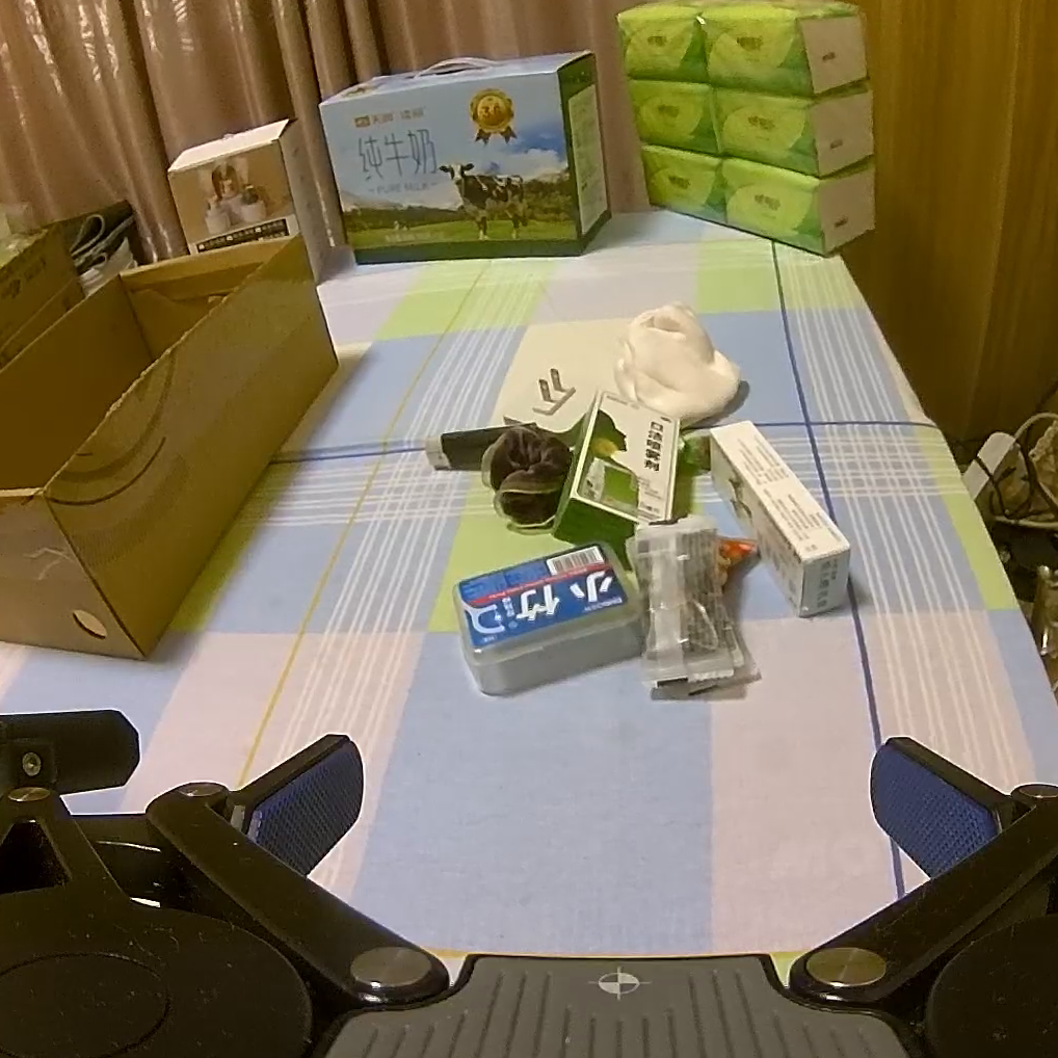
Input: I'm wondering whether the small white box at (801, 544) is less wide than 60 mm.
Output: yes
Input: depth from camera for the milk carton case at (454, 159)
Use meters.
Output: Its depth is about 0.711 m.
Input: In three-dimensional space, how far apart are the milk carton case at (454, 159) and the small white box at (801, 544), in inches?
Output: I'd say 23.0 in.
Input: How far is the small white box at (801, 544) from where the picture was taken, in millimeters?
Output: Estimated at 373 mm.
